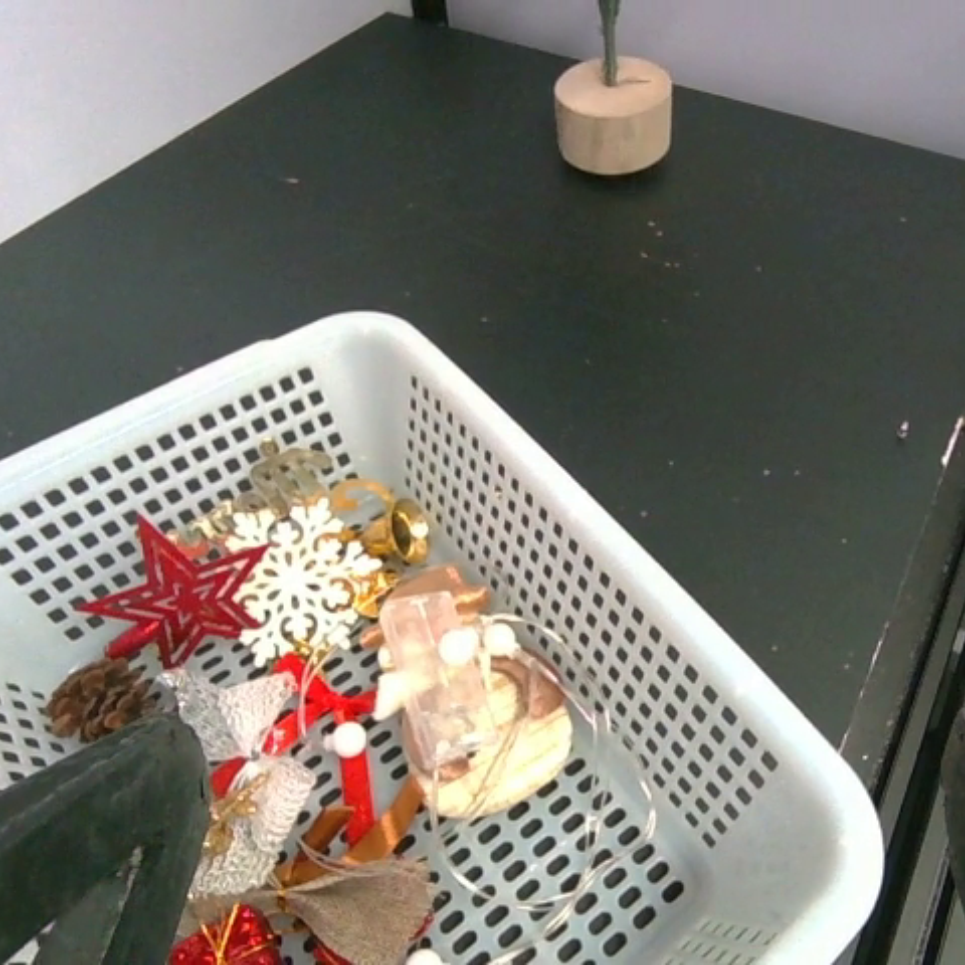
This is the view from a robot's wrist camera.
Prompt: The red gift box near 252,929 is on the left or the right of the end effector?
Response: Left

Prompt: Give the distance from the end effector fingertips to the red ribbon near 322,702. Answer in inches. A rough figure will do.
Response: 12 inches

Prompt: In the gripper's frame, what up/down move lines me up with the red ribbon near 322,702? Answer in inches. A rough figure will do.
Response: Down 7 inches

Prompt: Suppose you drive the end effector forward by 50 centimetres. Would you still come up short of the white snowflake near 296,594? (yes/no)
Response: No

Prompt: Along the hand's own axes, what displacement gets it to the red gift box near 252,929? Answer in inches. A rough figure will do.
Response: Left 5 inches, then down 8 inches, then forward 5 inches

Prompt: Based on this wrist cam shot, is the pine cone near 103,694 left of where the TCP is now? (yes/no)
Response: Yes

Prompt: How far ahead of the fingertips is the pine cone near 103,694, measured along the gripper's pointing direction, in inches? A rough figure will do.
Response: 8 inches

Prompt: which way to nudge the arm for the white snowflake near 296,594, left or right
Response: Left

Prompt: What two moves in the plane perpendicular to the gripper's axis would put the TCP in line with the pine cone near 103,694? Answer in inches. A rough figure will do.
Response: Left 8 inches, then down 6 inches

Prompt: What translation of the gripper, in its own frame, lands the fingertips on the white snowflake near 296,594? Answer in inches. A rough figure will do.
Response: Left 6 inches, then down 6 inches, then forward 10 inches

